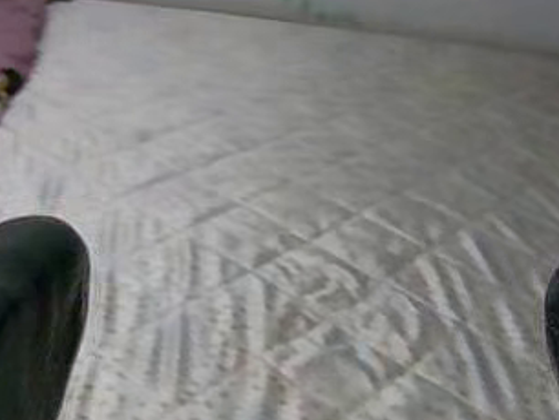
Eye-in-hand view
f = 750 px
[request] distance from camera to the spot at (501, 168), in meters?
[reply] 1.072 m
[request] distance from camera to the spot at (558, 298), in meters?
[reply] 0.100 m
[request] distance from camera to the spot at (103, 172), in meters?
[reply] 0.889 m
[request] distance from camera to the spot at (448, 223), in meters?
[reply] 0.907 m
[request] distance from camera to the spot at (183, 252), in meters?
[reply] 0.771 m
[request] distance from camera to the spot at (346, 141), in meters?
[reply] 1.063 m
